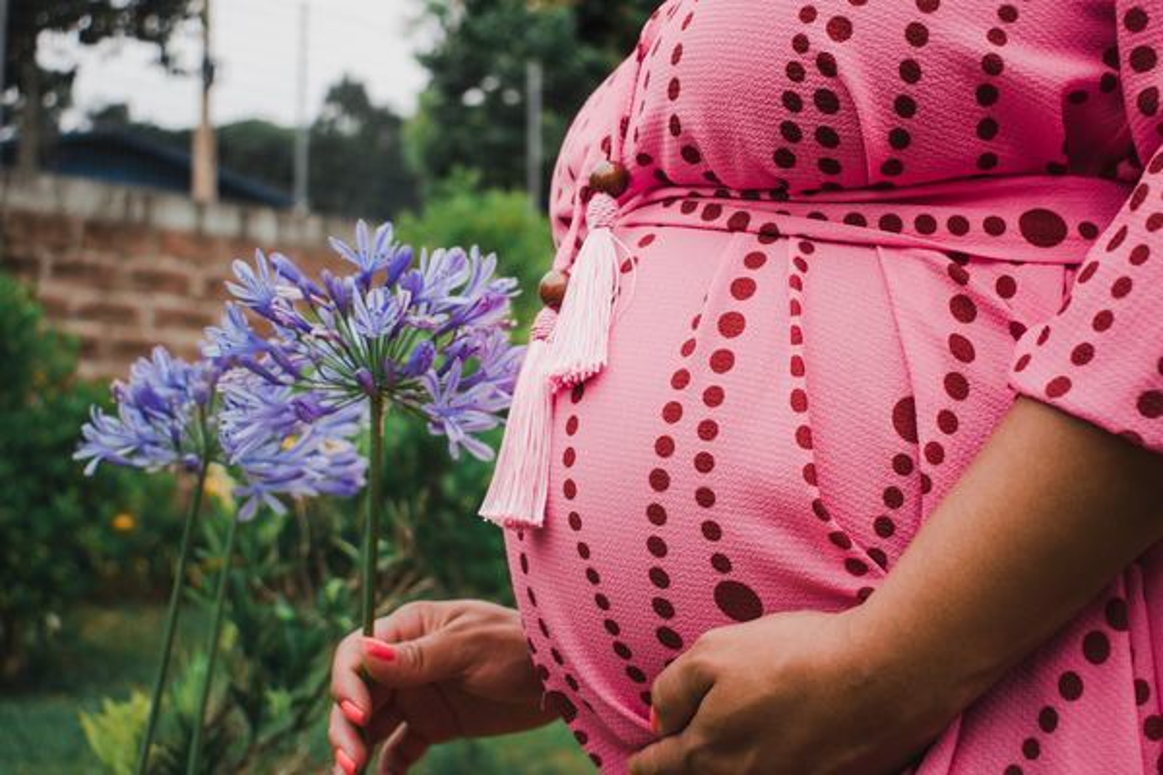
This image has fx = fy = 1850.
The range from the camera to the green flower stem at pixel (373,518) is 916 millimetres.
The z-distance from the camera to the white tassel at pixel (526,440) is 884 millimetres.
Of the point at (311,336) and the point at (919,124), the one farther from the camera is the point at (311,336).
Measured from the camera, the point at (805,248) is 842 millimetres away.
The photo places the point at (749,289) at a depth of 840 millimetres.
